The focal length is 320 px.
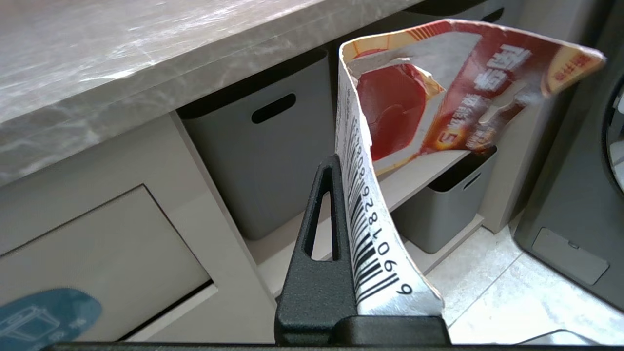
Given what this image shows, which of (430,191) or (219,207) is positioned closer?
(219,207)

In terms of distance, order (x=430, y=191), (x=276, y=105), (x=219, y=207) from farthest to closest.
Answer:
(x=430, y=191), (x=276, y=105), (x=219, y=207)

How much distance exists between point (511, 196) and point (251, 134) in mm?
828

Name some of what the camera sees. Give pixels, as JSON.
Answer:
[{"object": "bent red-orange blister card", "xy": [438, 97]}]

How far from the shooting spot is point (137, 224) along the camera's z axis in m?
0.326

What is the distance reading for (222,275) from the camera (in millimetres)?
434

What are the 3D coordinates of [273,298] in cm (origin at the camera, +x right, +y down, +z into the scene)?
(-6.7, 20.4, 55.1)

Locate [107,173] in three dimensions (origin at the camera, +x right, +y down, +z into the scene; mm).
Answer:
(-178, -6, 277)

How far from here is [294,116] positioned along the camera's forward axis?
1.695ft

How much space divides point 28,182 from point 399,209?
0.888 meters

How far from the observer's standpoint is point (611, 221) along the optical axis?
0.733 metres

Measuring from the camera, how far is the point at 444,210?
33.65 inches

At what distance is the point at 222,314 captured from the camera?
1.556 feet

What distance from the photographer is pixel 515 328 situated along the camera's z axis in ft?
2.802

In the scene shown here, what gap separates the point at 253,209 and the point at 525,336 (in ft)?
2.600

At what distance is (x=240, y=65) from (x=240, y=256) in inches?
10.47

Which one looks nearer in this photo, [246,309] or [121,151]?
[121,151]

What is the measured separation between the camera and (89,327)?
364 mm
